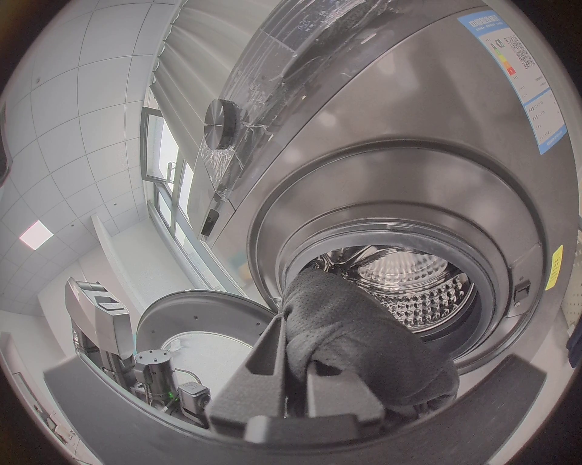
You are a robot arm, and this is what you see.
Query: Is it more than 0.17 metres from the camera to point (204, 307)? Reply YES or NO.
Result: YES
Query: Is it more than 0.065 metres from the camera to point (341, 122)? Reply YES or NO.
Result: YES
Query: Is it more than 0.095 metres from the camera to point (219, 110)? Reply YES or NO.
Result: YES
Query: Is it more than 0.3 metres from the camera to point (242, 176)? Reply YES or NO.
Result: NO
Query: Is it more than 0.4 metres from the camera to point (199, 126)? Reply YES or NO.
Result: YES
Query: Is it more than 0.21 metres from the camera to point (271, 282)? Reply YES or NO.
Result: YES
